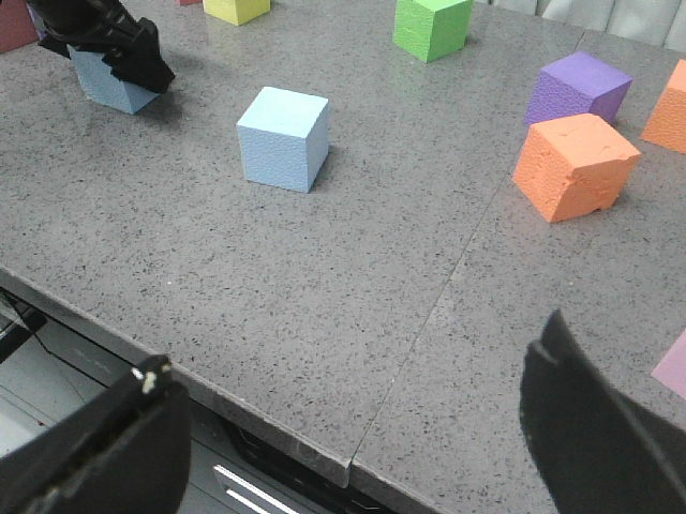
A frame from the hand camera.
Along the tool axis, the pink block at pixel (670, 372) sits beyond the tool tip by 19.1 cm.
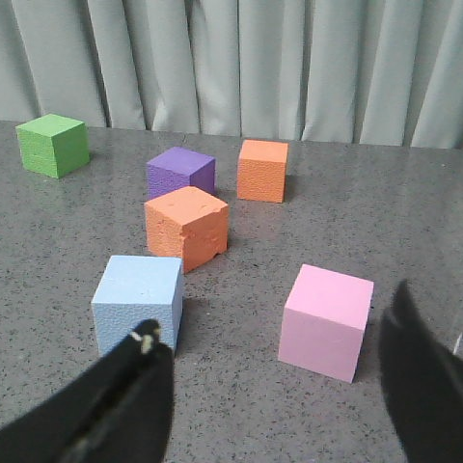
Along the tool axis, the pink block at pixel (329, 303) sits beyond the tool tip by 22.6 cm.
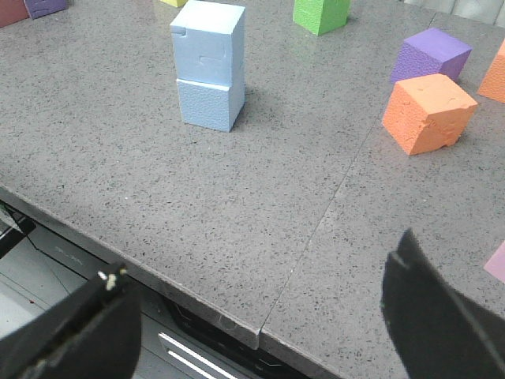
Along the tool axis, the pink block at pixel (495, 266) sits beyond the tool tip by 19.3 cm.
